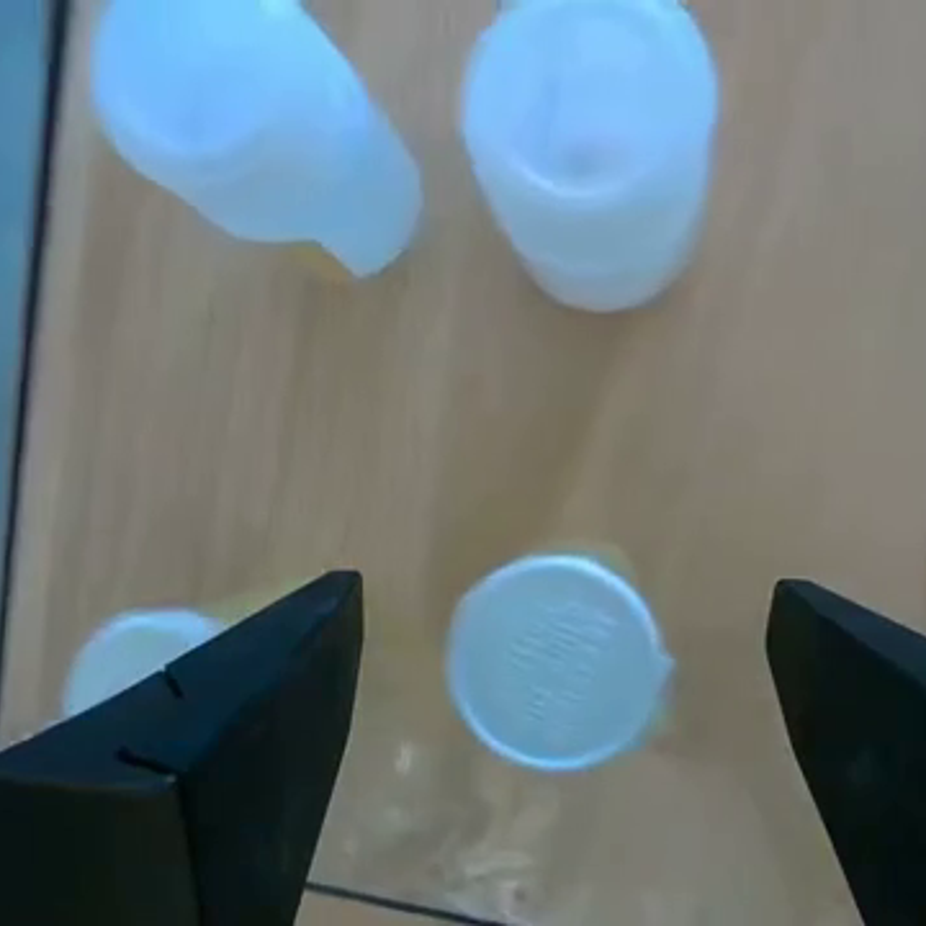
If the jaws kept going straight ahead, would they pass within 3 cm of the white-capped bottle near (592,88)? no
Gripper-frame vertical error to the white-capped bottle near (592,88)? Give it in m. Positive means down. -0.065
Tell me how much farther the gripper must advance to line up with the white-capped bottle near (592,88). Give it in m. 0.014
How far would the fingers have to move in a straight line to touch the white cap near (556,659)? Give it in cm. 0.8
